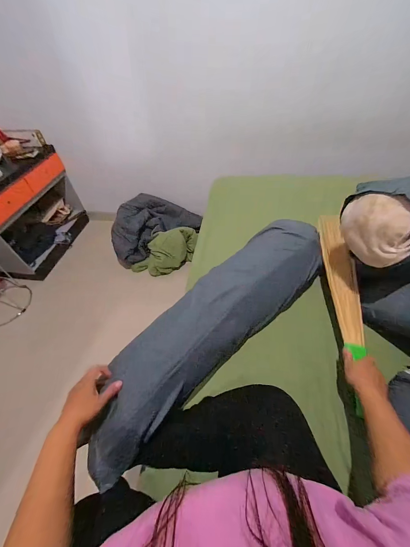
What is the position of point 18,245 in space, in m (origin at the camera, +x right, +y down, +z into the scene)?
(-1.321, -0.200, 1.627)

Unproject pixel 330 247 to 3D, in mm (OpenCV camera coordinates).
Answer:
(414, -87, 761)

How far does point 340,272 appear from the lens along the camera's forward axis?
711 millimetres

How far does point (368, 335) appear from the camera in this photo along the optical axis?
0.657 m

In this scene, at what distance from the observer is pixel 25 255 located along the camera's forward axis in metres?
1.660

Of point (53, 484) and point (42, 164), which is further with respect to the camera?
point (42, 164)

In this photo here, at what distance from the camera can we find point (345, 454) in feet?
1.573

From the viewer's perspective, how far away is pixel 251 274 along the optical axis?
0.638 meters

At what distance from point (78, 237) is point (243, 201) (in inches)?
66.14

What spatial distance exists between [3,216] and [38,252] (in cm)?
42.2

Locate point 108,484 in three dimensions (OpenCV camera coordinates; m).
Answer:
(-0.196, 0.428, 0.468)

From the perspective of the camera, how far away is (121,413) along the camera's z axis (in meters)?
0.469

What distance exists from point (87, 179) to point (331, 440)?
227.2cm

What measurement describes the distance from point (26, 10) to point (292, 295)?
2.169 m

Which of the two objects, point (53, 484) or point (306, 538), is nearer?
point (306, 538)

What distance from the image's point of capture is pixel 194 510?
0.813ft

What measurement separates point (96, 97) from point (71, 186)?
2.281 ft

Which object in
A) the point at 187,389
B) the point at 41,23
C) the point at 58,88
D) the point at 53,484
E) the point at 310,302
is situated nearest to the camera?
the point at 53,484

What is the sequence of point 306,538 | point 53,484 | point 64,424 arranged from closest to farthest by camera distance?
point 306,538, point 53,484, point 64,424

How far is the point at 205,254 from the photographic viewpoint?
3.155 ft

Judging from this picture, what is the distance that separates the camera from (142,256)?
1745mm

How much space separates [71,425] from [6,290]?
1.661 m

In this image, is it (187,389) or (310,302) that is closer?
(187,389)
